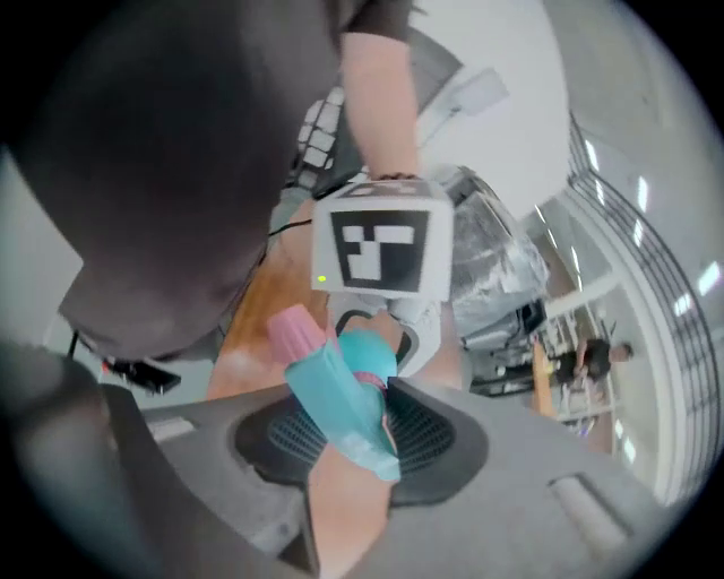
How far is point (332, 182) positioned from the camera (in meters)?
0.916

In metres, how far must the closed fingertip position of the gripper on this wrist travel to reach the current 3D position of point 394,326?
0.321

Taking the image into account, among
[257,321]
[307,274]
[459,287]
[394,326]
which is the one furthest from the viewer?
[459,287]

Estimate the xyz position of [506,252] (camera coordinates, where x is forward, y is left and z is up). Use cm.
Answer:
(56.7, -57.6, 15.0)

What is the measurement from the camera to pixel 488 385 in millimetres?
1339

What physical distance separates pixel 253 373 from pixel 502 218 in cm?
101.1

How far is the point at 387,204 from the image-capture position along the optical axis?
71 mm

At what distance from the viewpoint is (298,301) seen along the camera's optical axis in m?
0.327

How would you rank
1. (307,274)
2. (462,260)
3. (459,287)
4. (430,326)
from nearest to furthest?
(430,326), (307,274), (462,260), (459,287)

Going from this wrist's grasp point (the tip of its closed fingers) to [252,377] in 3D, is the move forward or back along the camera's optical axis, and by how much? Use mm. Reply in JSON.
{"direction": "forward", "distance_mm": 124}

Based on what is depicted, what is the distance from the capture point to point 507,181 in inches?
54.13

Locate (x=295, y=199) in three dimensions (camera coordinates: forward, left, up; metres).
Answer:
(1.410, 0.625, 0.831)

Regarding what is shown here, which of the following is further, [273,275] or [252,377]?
[273,275]

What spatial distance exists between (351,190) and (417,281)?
0.217 ft

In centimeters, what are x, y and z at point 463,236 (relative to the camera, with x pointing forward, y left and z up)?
(74.0, -48.0, 25.5)

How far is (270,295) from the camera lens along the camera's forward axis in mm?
305

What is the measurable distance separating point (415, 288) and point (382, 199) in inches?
2.05

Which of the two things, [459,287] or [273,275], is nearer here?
[273,275]

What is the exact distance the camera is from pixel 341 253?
0.094 meters

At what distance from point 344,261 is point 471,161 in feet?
6.688

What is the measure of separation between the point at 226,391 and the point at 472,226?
39.25 inches

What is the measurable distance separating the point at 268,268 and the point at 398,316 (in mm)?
308

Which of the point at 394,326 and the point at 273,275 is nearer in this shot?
the point at 273,275

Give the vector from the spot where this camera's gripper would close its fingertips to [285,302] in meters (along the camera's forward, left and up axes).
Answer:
(0.207, 0.144, 0.028)

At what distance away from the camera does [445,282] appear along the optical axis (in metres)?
0.089

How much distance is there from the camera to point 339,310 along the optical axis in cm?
16.6

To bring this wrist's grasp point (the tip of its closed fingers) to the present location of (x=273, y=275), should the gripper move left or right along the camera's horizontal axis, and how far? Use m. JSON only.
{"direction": "left", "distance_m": 0.177}
